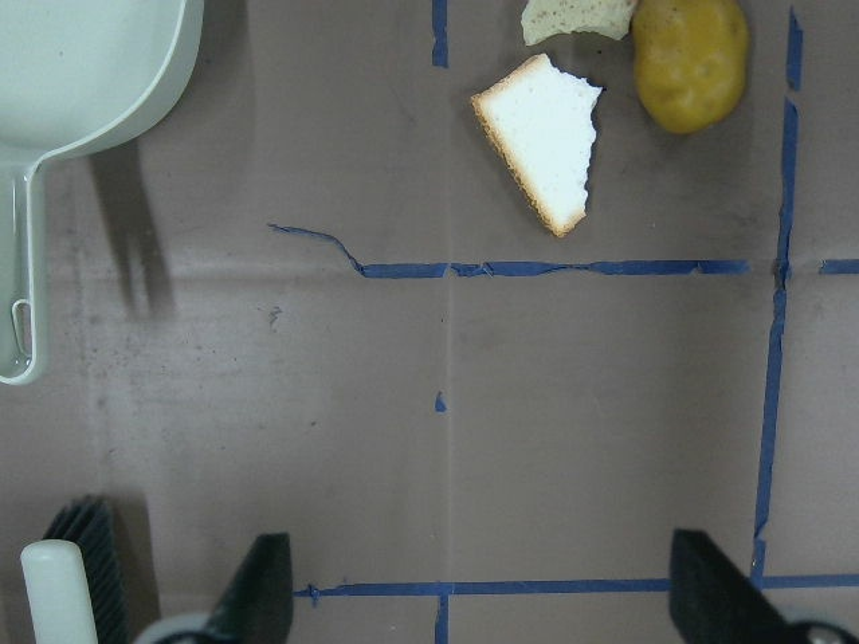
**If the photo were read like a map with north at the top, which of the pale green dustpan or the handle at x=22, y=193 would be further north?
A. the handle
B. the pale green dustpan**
B

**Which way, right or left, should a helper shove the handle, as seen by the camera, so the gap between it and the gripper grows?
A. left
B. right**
A

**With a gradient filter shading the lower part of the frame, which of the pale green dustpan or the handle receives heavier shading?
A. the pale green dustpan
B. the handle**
B

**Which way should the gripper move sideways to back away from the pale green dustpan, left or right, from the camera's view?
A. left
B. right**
B

